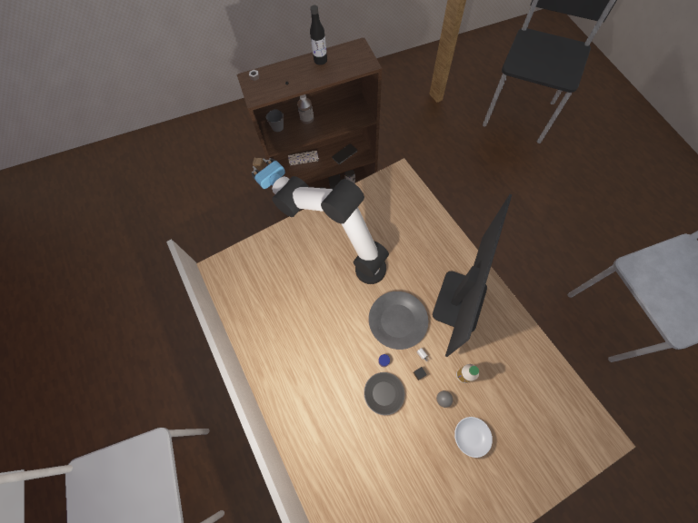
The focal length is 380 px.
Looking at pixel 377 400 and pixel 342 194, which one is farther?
pixel 377 400

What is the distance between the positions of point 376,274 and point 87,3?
2.16 metres

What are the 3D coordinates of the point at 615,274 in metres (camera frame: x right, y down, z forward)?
(1.542, 0.076, 2.192)

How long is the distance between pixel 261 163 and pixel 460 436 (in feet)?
3.94

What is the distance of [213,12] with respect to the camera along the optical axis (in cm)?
226.1

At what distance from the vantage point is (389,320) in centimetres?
147.6

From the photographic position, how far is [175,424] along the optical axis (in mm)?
1971

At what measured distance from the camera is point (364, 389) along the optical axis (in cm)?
136.0

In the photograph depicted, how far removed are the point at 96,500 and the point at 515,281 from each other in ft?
7.33

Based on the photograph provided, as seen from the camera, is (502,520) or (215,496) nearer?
(502,520)

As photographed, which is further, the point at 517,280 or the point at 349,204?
the point at 517,280

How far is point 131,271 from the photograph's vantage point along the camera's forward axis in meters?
2.33

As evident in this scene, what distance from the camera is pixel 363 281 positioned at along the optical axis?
1536mm

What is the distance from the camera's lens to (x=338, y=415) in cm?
135.2

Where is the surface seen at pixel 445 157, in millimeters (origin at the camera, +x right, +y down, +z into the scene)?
(660, -711, 2565)

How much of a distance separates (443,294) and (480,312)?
0.15 meters

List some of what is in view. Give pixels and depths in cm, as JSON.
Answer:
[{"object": "ball", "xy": [444, 399], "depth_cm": 130.7}, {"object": "bowl", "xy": [473, 437], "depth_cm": 130.4}, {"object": "bottle", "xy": [467, 373], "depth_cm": 127.5}, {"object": "plate", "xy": [383, 393], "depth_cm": 137.1}]

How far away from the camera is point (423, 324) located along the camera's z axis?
1.45 m
